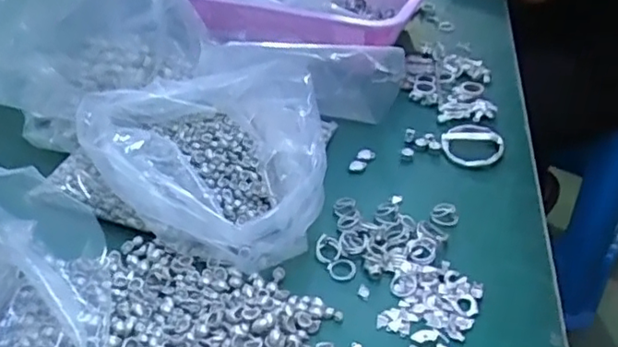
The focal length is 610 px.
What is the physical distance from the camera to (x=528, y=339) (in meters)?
0.427

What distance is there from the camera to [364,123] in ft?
2.023

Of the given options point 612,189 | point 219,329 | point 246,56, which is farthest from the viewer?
point 612,189

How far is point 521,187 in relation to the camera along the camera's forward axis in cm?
54.1

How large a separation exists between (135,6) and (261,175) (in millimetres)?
214

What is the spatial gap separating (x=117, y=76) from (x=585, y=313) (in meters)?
1.023

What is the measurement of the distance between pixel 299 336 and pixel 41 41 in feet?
1.319

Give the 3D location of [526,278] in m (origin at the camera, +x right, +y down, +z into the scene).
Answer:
(0.167, 0.080, 0.466)

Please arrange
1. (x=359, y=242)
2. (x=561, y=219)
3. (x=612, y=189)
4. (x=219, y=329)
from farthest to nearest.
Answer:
(x=561, y=219) → (x=612, y=189) → (x=359, y=242) → (x=219, y=329)

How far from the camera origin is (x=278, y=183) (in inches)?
19.46

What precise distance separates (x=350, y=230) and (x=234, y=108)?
159 millimetres

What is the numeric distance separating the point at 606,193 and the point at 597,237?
0.093 meters

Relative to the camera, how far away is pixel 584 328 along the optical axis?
1216mm

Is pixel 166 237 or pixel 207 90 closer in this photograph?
pixel 166 237

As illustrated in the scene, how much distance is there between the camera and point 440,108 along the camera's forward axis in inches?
24.52

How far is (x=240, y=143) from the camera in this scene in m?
0.521

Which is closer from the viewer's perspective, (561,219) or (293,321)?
(293,321)

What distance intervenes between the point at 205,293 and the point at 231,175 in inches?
4.04

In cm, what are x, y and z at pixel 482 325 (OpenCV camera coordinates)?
(12.4, 10.9, 43.4)

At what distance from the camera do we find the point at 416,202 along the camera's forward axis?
52.9 centimetres

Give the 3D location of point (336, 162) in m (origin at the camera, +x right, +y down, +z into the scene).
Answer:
(0.026, -0.010, 0.571)

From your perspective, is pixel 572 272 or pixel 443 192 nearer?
pixel 443 192

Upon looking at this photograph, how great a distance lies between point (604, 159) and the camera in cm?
102.5
